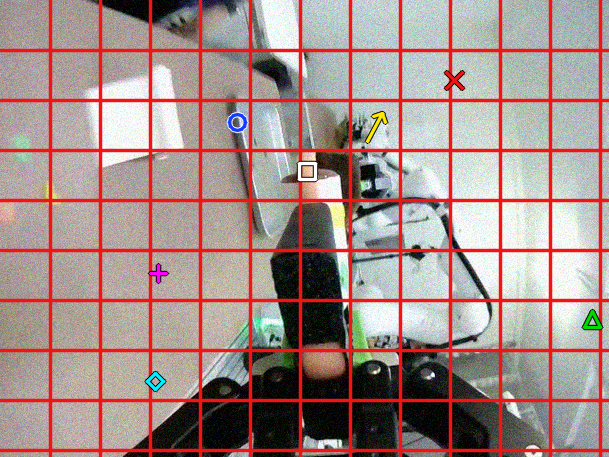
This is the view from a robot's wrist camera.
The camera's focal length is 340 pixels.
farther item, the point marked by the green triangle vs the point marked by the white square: the point marked by the green triangle
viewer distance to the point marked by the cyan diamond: 0.42 metres
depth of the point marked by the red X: 3.17 metres
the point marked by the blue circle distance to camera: 0.76 metres
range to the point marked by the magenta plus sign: 0.47 metres
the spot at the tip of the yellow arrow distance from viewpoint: 3.52 metres
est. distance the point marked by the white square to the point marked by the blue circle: 0.67 metres
